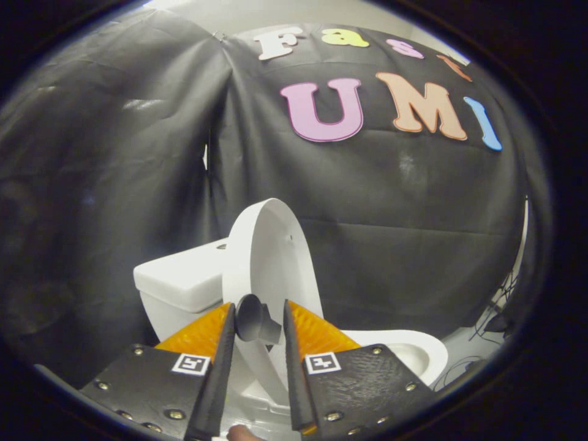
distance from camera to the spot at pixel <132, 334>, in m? 0.357 m
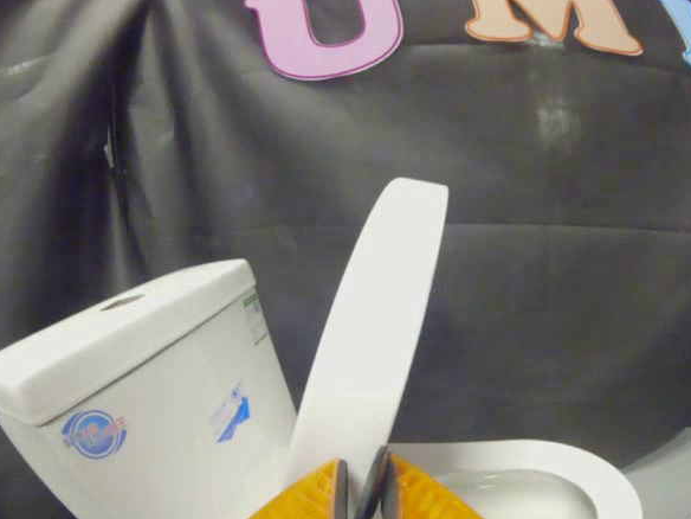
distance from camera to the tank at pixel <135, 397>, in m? 0.263 m
